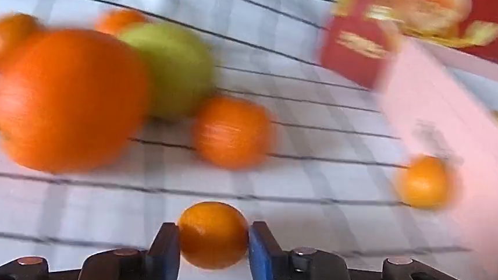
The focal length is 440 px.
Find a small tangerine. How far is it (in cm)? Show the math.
Location: (213, 234)
Opposite edges: (209, 201), (218, 269)
Span in the image = √((218 − 209)² + (269 − 201)²) = 69 px
True span ≈ 2.4 cm
Depth = focal length × true span / span in the image = 440 × 2.4 / 69 = 15.3 cm
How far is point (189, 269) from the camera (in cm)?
17.6
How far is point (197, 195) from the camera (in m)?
0.22
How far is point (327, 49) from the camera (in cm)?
39.5
